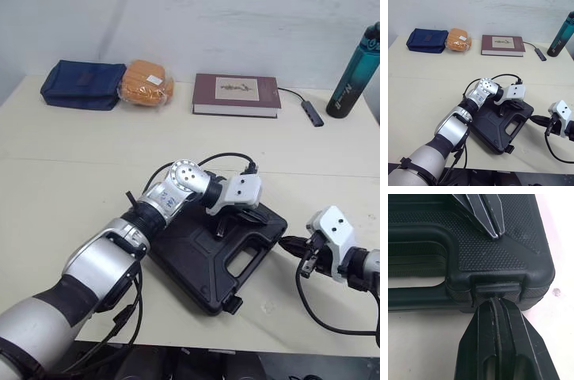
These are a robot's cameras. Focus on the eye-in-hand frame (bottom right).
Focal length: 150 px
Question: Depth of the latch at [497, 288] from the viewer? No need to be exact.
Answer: 9 cm.

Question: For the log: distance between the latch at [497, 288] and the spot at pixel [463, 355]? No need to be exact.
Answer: 4 cm.

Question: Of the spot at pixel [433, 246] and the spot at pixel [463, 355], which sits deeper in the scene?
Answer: The spot at pixel [433, 246].

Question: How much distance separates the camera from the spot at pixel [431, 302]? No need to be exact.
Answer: 10 cm.

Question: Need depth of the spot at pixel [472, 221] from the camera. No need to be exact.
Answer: 10 cm.

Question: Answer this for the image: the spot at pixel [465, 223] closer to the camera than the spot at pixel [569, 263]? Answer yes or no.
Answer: Yes.

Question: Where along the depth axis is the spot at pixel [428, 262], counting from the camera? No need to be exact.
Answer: 12 cm.

